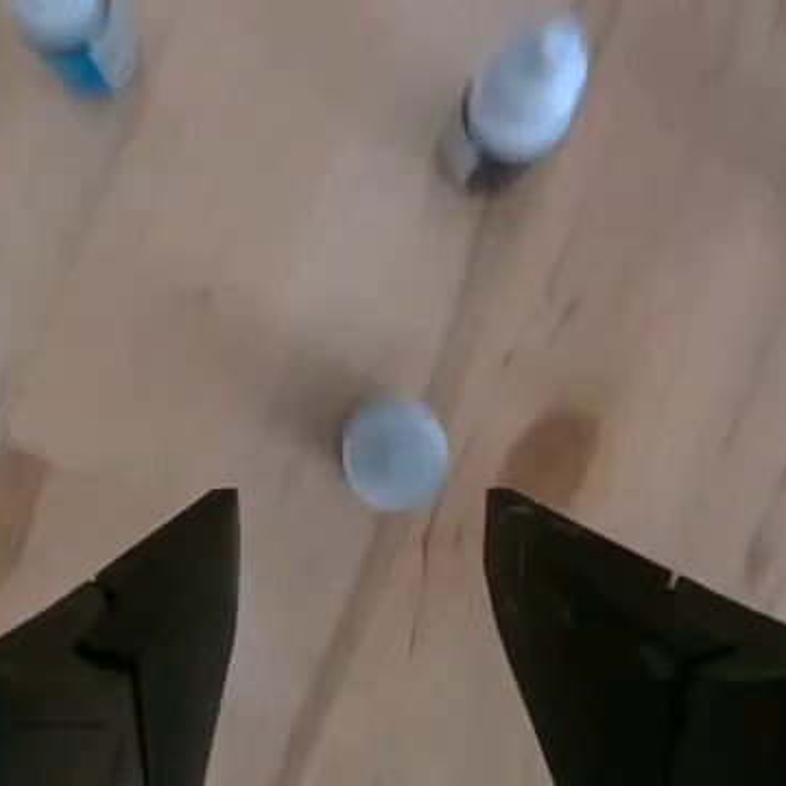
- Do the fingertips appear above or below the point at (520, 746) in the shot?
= above
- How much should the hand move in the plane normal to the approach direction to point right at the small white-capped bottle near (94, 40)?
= left by 4.9 centimeters, then up by 7.2 centimeters
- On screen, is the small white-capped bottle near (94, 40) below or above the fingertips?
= above
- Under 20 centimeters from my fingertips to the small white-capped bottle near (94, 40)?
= yes
